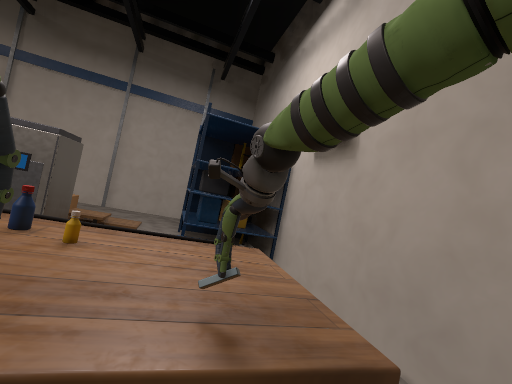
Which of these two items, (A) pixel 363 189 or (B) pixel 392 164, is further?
(A) pixel 363 189

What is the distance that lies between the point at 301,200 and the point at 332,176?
0.779 meters

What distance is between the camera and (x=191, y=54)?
7326 mm

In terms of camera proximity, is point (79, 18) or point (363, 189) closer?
point (363, 189)

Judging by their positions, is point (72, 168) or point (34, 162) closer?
point (34, 162)

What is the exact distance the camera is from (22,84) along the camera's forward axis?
20.265ft

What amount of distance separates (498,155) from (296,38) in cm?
518.0

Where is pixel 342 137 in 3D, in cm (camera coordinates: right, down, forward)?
(9.8, -6.1, 28.1)

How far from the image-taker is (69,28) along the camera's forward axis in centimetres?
641.7

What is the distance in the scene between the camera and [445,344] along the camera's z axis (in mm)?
1612

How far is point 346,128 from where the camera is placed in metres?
0.269

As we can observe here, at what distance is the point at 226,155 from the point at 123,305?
5.381 m

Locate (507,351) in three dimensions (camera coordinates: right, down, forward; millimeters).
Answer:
(1345, 853, 1331)

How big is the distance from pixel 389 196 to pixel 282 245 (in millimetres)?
2193

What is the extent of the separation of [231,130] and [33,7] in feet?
20.085

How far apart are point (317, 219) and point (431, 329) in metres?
1.744

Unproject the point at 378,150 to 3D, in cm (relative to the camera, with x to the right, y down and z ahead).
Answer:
(123.8, -41.9, 251.6)

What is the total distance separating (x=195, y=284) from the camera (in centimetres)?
60.2

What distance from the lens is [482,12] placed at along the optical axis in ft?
0.540

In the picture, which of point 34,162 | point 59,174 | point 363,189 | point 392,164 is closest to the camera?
point 392,164

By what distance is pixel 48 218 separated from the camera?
90.5 cm

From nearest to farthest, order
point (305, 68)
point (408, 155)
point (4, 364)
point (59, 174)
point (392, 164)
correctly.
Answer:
point (4, 364)
point (408, 155)
point (392, 164)
point (59, 174)
point (305, 68)

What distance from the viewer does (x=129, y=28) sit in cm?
682.2
